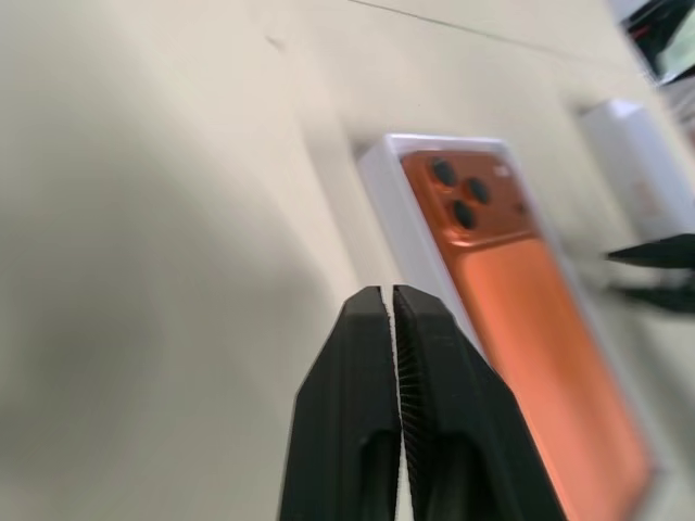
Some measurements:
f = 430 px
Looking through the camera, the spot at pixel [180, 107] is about 14 centimetres away.
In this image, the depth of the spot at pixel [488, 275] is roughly 17 centimetres.
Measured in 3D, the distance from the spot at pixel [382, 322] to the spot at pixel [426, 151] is 13 centimetres.
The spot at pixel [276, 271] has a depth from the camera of 14 centimetres.
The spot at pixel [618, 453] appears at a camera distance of 18 centimetres.
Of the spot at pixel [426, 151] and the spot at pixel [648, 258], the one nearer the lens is the spot at pixel [426, 151].
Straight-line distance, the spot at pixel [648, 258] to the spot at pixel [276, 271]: 21 centimetres.
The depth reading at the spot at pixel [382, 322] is 8 centimetres.
